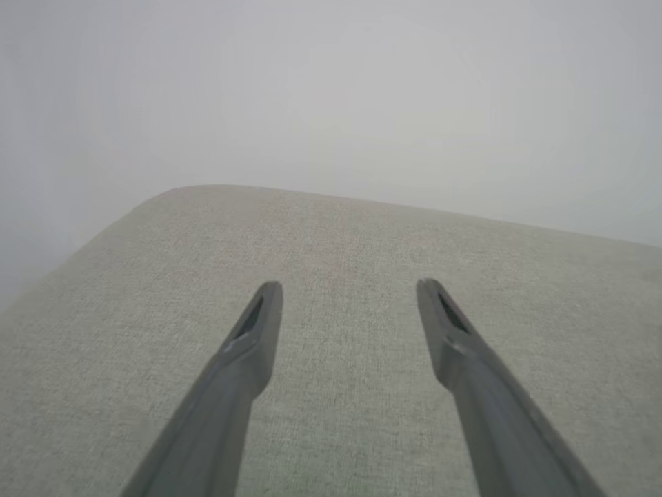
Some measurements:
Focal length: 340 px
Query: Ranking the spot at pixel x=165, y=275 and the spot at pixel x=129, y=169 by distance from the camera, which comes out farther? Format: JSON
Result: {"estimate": "spot at pixel x=129, y=169"}
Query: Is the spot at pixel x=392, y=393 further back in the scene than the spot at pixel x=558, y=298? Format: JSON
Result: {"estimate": false}
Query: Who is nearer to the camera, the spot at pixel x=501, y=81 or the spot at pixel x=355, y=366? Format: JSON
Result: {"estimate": "spot at pixel x=355, y=366"}
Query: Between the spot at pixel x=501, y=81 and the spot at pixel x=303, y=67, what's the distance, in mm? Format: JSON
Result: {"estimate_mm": 287}
